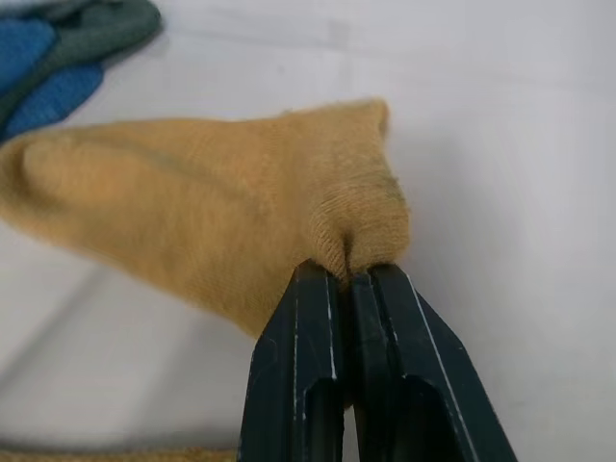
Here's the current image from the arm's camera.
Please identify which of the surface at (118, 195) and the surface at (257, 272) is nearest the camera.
the surface at (257, 272)
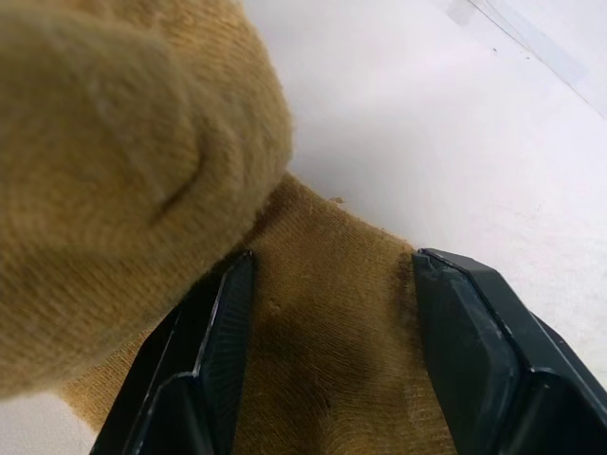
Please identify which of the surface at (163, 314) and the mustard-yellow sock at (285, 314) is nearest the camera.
the surface at (163, 314)
